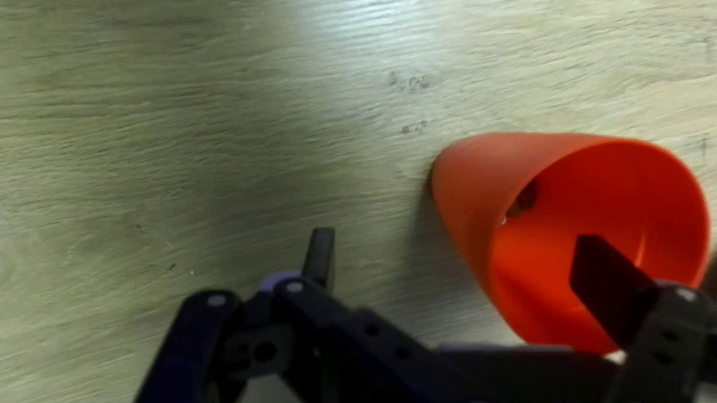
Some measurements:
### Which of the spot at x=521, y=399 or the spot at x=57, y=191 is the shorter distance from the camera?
spot at x=521, y=399

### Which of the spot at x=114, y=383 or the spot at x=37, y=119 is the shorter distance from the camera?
spot at x=37, y=119

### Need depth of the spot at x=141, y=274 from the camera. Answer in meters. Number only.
0.28

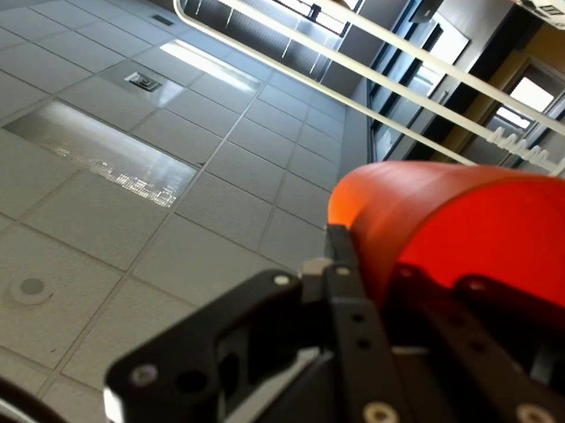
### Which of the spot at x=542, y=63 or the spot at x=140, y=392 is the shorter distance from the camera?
spot at x=140, y=392

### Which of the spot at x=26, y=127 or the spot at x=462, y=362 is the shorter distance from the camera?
spot at x=462, y=362

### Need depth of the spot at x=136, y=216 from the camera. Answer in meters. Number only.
2.54

